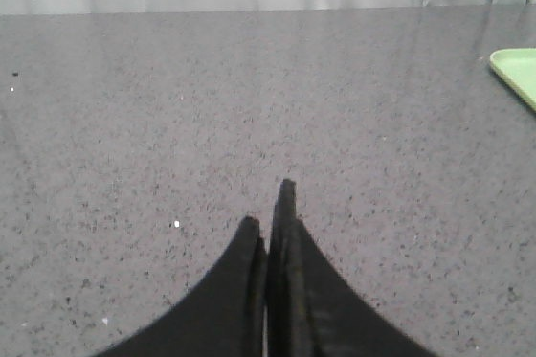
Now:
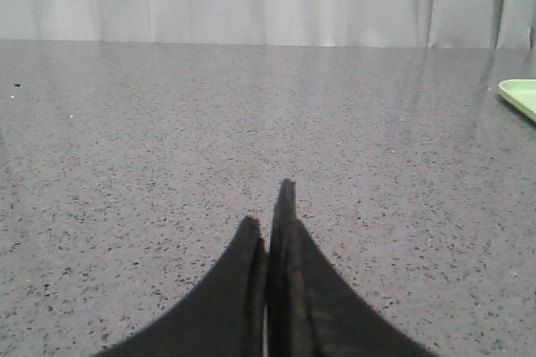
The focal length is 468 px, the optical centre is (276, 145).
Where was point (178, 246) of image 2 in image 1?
[184, 253]
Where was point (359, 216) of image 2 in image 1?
[350, 214]
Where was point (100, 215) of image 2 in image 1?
[110, 223]
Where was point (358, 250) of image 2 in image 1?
[349, 251]
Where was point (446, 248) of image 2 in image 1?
[430, 245]
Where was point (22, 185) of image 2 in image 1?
[34, 192]
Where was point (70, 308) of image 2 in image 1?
[91, 321]
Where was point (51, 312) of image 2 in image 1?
[74, 326]
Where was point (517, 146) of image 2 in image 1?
[503, 127]
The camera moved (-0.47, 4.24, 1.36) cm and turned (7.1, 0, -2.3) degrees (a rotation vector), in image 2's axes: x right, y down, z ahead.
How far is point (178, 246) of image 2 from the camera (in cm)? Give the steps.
In image 1: (184, 253)
Lens distortion: small
Without the rotation = (184, 253) rotated by (-7.1, 0, 2.3) degrees = (175, 312)
Parallax in y = 312 - 246 = 66 px
Pixels from centre = 312 - 145 = 167 px
Depth = (focal length * move down - pixels from centre * move ahead) / parallax = (468 * 4.24 - 167 * 1.36) / 66 = (1984.32 - 227.12) / 66 = 1757.2 / 66 = 26.6 cm
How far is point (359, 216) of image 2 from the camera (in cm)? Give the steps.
In image 1: (350, 214)
Lens distortion: small
Without the rotation = (350, 214) rotated by (-7.1, 0, 2.3) degrees = (348, 278)
Parallax in y = 278 - 216 = 62 px
Pixels from centre = 278 - 145 = 133 px
Depth = (focal length * move down - pixels from centre * move ahead) / parallax = (468 * 4.24 - 133 * 1.36) / 62 = (1984.32 - 180.88) / 62 = 1803.44 / 62 = 29.1 cm
